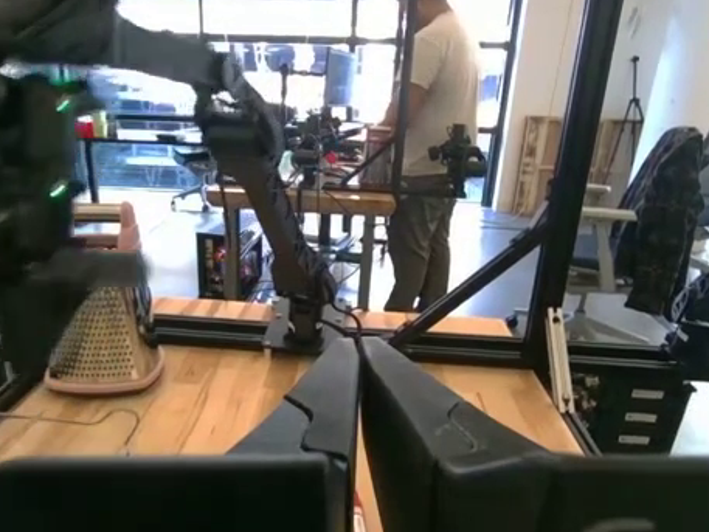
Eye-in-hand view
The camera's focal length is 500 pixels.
Who's closer to the camera, the spot at x=608, y=61 or the spot at x=362, y=413?

The spot at x=362, y=413, it seems.

Which of the spot at x=363, y=354 or the spot at x=435, y=224 is the shorter distance from the camera?

Closer: the spot at x=363, y=354

Tell me which of the spot at x=213, y=419 and the spot at x=543, y=475 sits nearer to the lens.

The spot at x=543, y=475 is closest.

Determine whether the spot at x=202, y=107 is positioned at a distance of less than 0.39 m from the camera. Reply YES or NO.

NO

What distance separates the spot at x=363, y=354 from the spot at x=202, y=107, in metres?

It's about 0.500 m.

